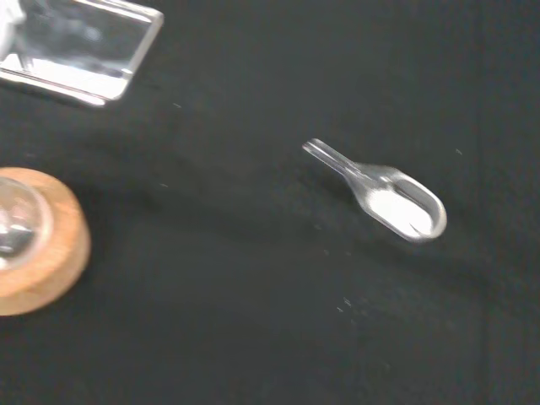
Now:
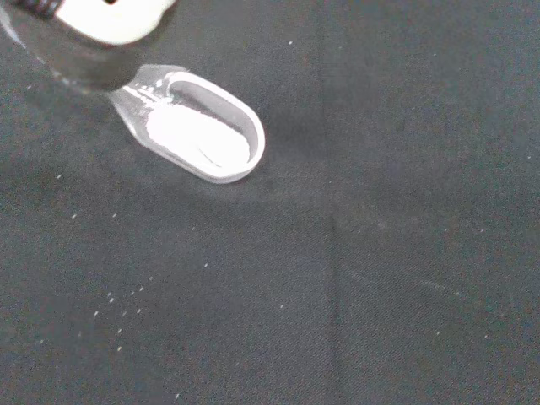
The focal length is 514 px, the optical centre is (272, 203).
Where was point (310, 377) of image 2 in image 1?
[469, 371]
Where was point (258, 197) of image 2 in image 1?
[436, 253]
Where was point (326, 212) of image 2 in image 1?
[481, 269]
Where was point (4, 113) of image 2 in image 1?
[287, 186]
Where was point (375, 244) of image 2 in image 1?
[515, 294]
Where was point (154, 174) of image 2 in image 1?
[371, 231]
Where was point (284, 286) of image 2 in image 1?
[453, 313]
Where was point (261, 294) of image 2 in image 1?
[438, 316]
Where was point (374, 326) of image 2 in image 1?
[512, 347]
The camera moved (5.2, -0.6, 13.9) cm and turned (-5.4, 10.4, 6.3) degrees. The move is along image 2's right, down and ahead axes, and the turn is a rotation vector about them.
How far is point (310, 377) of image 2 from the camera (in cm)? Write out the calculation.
In image 1: (469, 371)
Lens distortion: small
Without the rotation = (469, 371) rotated by (5.4, -10.4, -6.3) degrees = (378, 296)
Disparity in y = 296 - 377 = -81 px
Pixels from centre = 296 - 203 = 93 px
Depth = (focal length × move down - pixels from centre × move ahead) / disparity = (514 × (-0.6) - 93 × 13.9) / (-81) = (-308.4 - 1292.7) / (-81) = -1601.1 / (-81) = 19.8 cm
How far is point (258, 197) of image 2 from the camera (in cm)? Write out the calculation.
In image 1: (436, 253)
Lens distortion: small
Without the rotation = (436, 253) rotated by (5.4, -10.4, -6.3) degrees = (339, 191)
Disparity in x = 339 - 258 = 81 px
Pixels from centre = 339 - 272 = 67 px
Depth = (focal length × move right - pixels from centre × move ahead) / disparity = (514 × 5.2 - 67 × 13.9) / 81 = (2672.8 - 931.3) / 81 = 1741.5 / 81 = 21.5 cm
